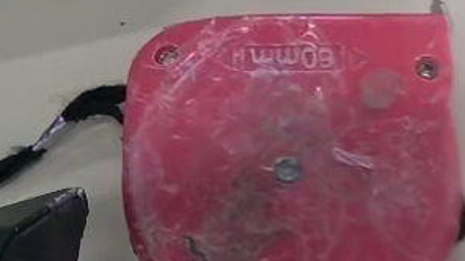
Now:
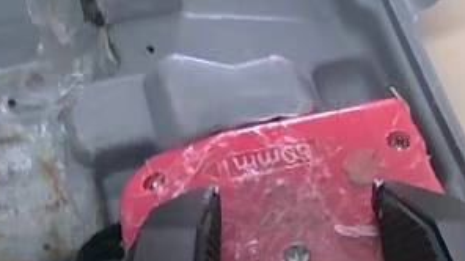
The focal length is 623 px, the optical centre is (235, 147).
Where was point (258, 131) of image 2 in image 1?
moved
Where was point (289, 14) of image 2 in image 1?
out of view
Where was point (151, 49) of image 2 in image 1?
out of view
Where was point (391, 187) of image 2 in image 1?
on the gripper
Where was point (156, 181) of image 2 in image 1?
moved
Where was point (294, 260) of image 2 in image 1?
moved
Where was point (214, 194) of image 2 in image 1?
moved
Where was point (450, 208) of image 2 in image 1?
on the gripper
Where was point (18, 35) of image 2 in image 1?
out of view
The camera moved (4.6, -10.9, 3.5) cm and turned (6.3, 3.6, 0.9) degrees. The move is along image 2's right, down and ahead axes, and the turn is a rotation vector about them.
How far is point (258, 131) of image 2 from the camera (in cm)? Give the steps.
Match in image 1: it moved, so can't triangulate
Depth ~ 10.7 cm
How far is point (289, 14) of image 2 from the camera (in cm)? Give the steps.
Match in image 1: out of view, so can't triangulate
Depth ~ 14.1 cm
